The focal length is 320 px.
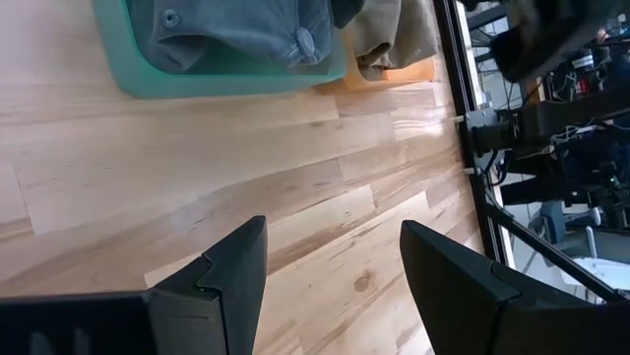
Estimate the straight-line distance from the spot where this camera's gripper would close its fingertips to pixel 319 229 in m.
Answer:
0.236

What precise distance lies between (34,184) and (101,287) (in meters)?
0.073

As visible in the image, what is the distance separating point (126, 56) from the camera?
18.6cm

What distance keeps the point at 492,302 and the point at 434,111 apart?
0.572 meters

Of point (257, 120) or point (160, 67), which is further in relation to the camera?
point (257, 120)

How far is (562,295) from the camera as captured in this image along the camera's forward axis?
0.063 m

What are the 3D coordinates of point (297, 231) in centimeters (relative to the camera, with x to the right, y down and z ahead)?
(-2.0, 5.1, 32.2)

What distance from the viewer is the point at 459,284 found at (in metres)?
0.074

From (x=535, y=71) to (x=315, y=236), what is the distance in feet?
0.772

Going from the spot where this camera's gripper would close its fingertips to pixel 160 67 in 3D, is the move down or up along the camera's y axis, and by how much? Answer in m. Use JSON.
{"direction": "up", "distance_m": 0.084}

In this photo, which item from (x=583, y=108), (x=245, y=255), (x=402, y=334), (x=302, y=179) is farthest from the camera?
(x=583, y=108)

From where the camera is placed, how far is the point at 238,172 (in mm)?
281

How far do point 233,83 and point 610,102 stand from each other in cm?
56.0

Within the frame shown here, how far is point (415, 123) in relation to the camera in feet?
1.735

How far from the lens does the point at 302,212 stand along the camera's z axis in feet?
1.081

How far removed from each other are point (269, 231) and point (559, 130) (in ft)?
1.734

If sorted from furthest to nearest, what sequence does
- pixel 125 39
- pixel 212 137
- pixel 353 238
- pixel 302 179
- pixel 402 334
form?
pixel 402 334
pixel 353 238
pixel 302 179
pixel 212 137
pixel 125 39

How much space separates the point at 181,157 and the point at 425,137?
422 millimetres

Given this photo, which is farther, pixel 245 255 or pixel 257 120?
pixel 257 120

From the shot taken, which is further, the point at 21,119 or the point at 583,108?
the point at 583,108

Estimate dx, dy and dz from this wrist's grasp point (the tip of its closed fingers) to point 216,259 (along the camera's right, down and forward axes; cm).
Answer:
(-3.3, -0.1, -3.9)

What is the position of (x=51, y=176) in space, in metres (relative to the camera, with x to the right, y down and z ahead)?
(-0.160, -0.003, 0.190)

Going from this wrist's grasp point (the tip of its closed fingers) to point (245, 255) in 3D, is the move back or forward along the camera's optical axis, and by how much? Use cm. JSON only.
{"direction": "back", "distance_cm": 3.5}

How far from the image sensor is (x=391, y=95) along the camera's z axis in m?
0.481

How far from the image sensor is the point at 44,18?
19.5cm

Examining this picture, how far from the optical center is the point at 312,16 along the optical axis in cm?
22.1

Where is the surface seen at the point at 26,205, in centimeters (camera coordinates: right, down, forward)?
(-16.6, 1.4, 18.0)
